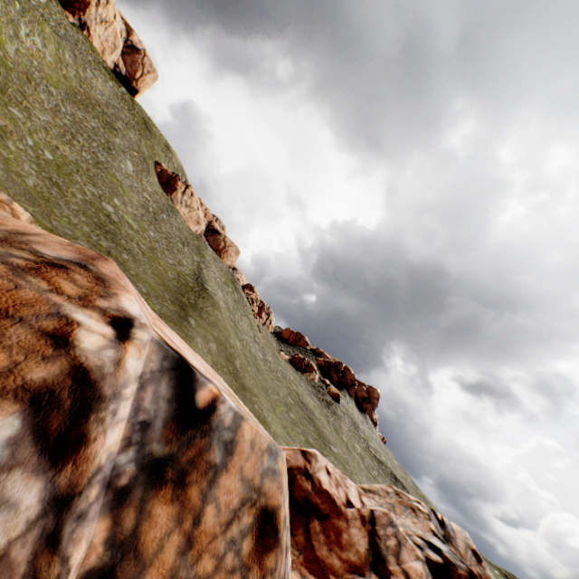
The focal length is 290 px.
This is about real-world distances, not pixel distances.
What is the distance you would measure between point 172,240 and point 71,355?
130 feet

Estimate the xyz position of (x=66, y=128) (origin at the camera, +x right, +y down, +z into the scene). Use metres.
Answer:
(-23.31, -16.79, 30.27)

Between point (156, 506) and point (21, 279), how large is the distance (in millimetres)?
2615

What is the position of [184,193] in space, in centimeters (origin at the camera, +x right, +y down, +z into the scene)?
(-2134, -1951, 5862)

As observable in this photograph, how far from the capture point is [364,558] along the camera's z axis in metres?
9.38

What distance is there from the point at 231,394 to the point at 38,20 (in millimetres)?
49940

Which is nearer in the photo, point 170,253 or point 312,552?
point 312,552

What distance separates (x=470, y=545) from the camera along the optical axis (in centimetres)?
1398

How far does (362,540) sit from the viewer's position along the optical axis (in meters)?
9.86

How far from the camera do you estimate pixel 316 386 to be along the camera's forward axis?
52562 mm

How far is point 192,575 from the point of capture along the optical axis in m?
3.08

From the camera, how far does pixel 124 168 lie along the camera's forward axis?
3900cm

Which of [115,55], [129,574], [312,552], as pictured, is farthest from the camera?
[115,55]

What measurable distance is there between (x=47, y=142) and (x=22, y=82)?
647 centimetres

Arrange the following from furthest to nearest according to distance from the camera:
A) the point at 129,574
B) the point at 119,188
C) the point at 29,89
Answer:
the point at 119,188 > the point at 29,89 > the point at 129,574

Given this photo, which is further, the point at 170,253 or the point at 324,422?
the point at 324,422

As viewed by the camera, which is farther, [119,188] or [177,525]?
[119,188]

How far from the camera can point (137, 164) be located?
4622 cm

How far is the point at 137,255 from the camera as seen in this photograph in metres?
25.8

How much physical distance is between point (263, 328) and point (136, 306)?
2229 inches

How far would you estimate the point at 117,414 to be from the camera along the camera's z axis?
2799 millimetres

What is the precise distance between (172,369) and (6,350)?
1.61 metres

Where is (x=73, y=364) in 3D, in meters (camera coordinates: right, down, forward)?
(-1.78, 0.61, 2.38)
